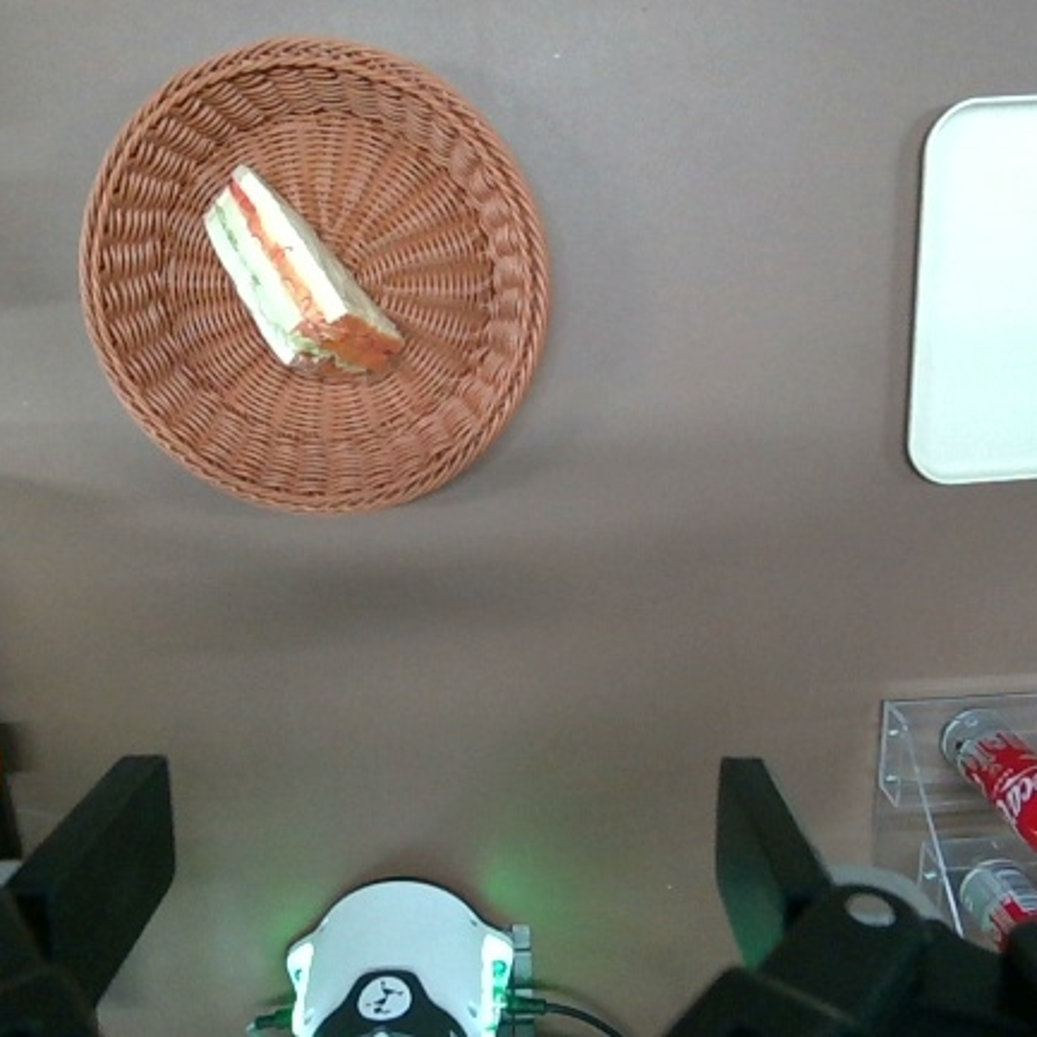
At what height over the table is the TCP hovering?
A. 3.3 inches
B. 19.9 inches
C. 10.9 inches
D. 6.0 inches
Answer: B
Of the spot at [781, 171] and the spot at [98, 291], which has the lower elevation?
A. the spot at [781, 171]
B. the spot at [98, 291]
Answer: A
